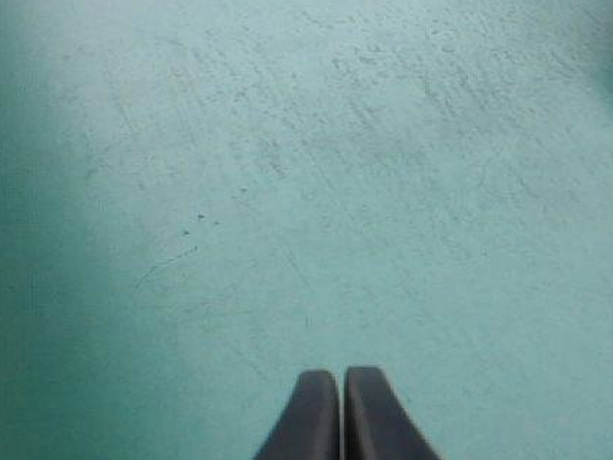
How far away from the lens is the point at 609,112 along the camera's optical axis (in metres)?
0.436

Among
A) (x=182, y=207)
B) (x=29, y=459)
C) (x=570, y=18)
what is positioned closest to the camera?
(x=29, y=459)

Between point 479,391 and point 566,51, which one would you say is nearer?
point 479,391

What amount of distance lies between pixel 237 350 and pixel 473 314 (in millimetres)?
111

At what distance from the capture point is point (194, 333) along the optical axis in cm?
33.7

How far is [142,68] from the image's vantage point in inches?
19.50

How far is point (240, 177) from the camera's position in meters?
0.412

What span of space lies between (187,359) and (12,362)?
0.079 metres

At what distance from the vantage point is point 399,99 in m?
0.457

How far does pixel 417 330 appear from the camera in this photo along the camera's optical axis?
33.0 cm

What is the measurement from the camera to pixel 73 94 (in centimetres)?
47.6

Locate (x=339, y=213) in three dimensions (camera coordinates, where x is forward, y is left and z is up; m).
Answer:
(0.387, -0.018, 0.009)

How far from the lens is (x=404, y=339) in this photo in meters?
0.327

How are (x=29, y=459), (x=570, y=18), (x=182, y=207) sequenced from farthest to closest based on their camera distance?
(x=570, y=18) → (x=182, y=207) → (x=29, y=459)

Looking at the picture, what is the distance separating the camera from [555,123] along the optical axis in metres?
0.431

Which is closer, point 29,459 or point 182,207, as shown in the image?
point 29,459

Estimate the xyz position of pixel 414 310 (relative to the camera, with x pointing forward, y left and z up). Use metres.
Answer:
(0.339, -0.051, -0.038)

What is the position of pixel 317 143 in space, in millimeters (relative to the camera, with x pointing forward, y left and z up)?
(430, -7, 52)

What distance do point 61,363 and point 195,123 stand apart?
0.589ft

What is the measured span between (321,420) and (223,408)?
221 millimetres

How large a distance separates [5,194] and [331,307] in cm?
20.2

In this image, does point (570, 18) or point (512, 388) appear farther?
point (570, 18)

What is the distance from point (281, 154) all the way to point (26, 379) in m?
0.185
